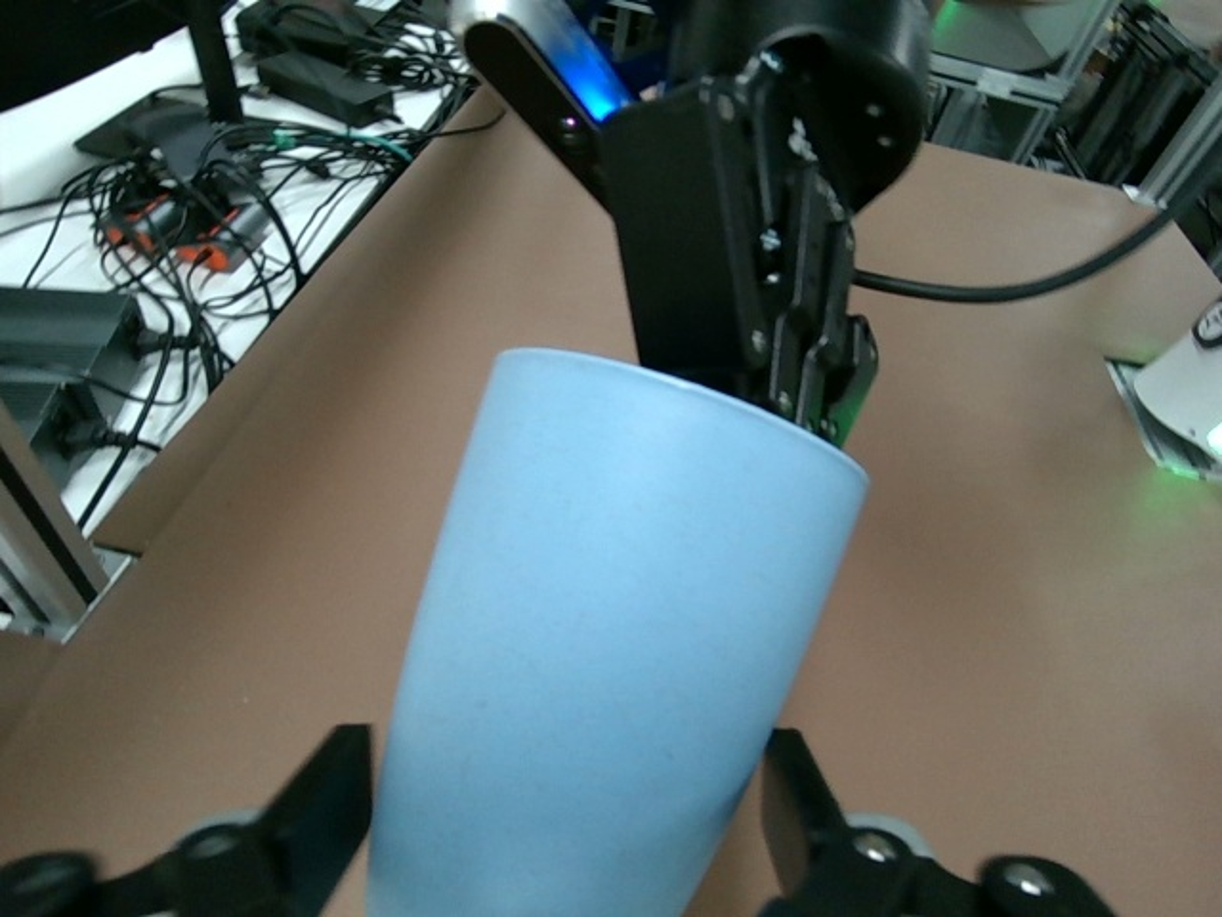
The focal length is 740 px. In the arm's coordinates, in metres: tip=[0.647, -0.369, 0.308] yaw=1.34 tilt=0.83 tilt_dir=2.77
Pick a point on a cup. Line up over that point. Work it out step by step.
Cup: pixel (611, 650)
Spot straight below the gripper: (570, 746)
Gap right in the image ≈ 0.002 m
Gap up in the image ≈ -0.004 m
Image right, in the arm's axes = (cos(yaw), sin(yaw)) = (cos(1.34), sin(1.34)) = (0.229, 0.973)
Image up, in the arm's axes = (-sin(yaw), cos(yaw)) = (-0.973, 0.229)
Move = gap right × image right + gap up × image up = 0.002 × (0.229, 0.973) + (-0.004) × (-0.973, 0.229) = (0.004, 0.001) m
Target = tip + move = (0.647, -0.369) + (0.004, 0.001) = (0.651, -0.368) m
Distance to move = √(0.004² + 0.001²) = 0.004 m
Lined up before moving (within 0.02 m)? 0.004 < 0.02, so yes
